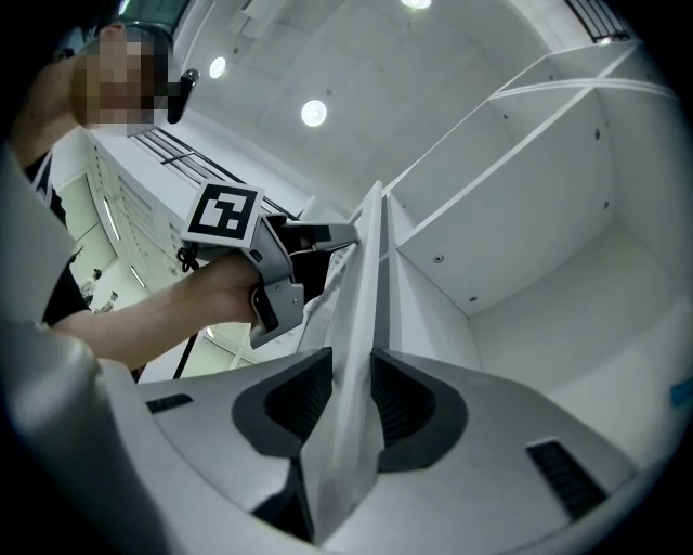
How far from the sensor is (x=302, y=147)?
329.8 centimetres

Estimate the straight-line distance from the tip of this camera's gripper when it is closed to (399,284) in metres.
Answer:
0.106

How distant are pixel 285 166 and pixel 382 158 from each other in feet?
7.872

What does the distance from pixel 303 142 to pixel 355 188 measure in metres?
1.753

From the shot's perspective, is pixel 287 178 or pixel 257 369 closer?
pixel 257 369

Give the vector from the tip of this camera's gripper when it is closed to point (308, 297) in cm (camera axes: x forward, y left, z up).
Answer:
(10.5, 4.5, 2.2)

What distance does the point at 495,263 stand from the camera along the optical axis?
0.200 meters

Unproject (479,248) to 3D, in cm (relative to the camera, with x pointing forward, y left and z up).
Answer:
(19.2, -18.4, 3.5)

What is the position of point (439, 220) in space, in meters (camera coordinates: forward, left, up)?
(0.182, -0.114, 0.066)

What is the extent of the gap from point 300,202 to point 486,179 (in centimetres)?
394.3

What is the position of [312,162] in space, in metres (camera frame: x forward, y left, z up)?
(3.568, 0.869, 2.779)

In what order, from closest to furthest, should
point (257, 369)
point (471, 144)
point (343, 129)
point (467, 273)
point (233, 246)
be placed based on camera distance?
point (257, 369)
point (233, 246)
point (467, 273)
point (471, 144)
point (343, 129)

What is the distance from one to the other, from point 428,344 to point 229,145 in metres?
5.110

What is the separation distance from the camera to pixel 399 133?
10.135 ft

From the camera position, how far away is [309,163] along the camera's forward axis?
357.0cm

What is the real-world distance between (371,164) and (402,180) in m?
4.172

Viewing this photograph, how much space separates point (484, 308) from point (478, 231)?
0.183m

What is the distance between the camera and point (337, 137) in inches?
129.49

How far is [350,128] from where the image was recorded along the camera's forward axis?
3.142m

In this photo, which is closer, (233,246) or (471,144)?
(233,246)

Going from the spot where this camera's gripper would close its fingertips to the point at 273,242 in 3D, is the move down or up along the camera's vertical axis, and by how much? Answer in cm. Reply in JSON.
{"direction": "up", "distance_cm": 8.1}

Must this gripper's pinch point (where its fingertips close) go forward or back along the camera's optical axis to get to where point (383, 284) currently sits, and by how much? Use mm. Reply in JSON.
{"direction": "forward", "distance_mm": 82}

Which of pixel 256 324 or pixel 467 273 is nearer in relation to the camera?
pixel 256 324

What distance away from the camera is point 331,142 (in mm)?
3371

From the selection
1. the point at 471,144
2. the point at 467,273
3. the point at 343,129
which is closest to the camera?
the point at 467,273

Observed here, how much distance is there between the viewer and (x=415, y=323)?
0.159 metres

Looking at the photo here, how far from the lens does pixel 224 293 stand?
0.130 m
